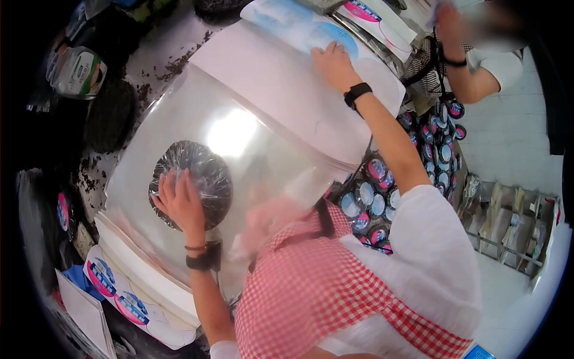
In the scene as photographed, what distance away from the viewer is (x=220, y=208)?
36.4 cm

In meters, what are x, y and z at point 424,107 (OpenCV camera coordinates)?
(0.711, -0.410, 0.771)

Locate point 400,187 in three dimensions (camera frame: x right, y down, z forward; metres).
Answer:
(0.177, 0.008, 0.275)

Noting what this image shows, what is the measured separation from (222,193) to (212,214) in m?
0.05

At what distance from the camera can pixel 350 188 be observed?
1183 mm

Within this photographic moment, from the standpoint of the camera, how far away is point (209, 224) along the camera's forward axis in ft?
1.17

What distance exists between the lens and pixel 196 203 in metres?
0.32

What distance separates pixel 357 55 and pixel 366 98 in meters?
0.19

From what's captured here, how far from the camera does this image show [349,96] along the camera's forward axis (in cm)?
31.7

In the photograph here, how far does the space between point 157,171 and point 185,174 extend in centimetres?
8.5

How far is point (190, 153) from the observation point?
33.0 cm

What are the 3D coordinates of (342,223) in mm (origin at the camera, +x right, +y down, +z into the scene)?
(119, 105, 450)

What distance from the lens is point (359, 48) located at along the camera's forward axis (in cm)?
38.2

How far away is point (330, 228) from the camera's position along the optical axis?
15.98 inches

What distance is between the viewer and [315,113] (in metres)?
0.39
